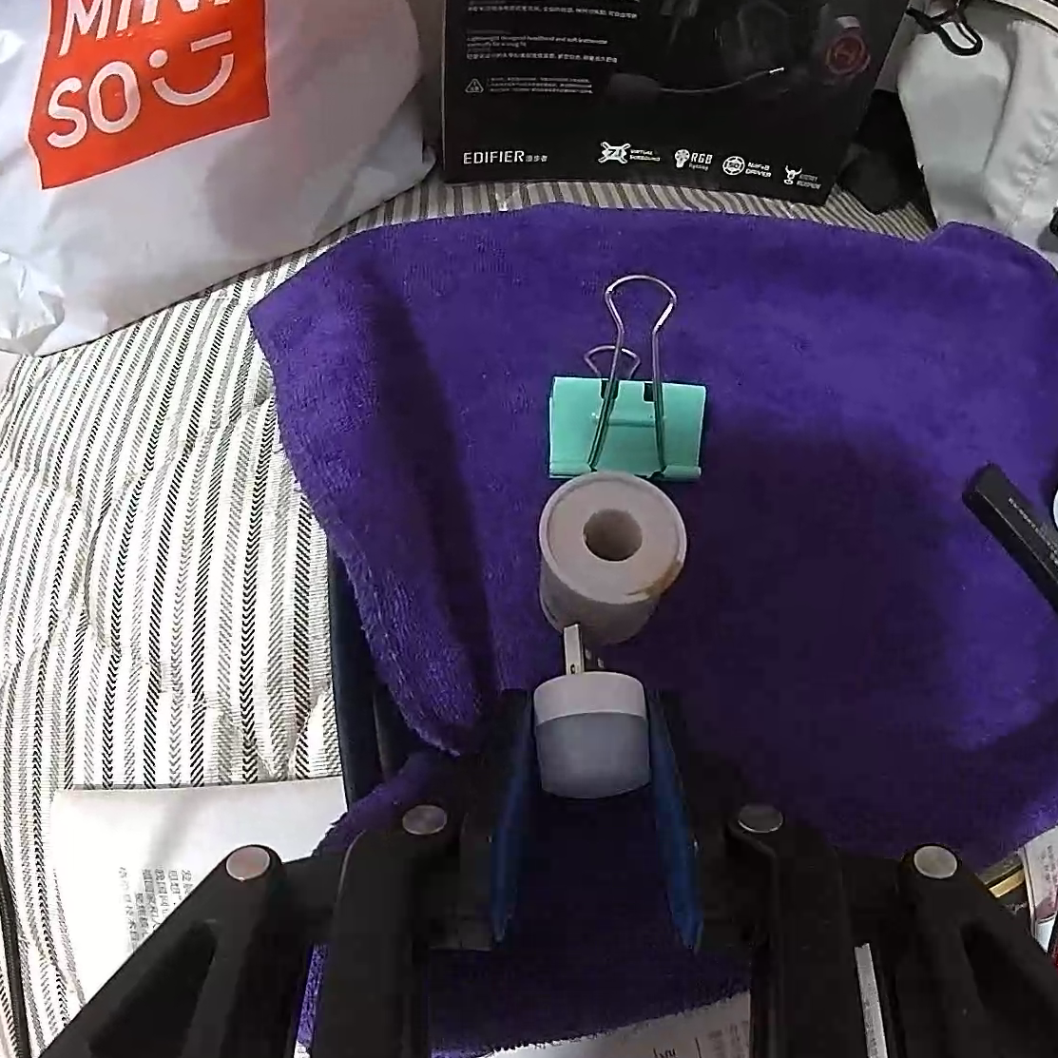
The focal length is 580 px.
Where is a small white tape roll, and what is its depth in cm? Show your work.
Pixel: (609, 531)
Edges: (542, 558), (684, 558)
Size in pixels = 684 - 542 = 142 px
Real size ≈ 2.9 cm
Depth = focal length * real size / size in pixels = 580 * 2.9 / 142 = 11.8 cm
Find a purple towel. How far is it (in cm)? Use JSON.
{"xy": [847, 635], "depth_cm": 14.5}
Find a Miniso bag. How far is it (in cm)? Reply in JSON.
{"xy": [203, 142], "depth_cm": 11.8}
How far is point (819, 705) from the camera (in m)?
0.136
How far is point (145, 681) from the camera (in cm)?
12.4
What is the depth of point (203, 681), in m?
0.127
